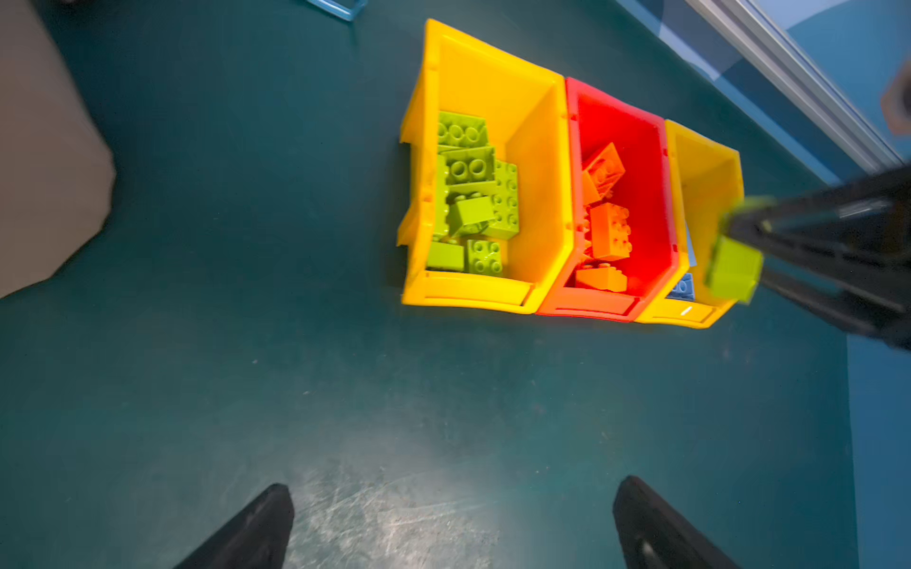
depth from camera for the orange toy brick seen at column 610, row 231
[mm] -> 300 millimetres
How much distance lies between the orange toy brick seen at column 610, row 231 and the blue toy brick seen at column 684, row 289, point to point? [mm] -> 131 millimetres
